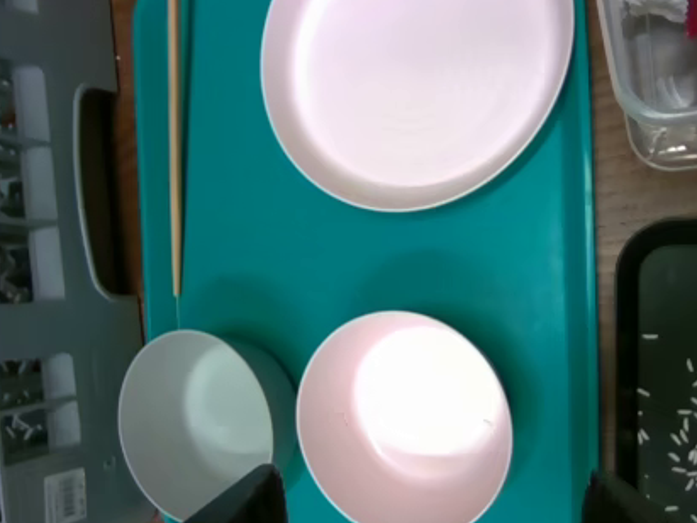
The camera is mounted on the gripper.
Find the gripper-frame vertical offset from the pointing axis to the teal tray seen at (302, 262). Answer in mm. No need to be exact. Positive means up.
-57

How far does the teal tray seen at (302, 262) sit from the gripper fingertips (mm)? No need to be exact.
279

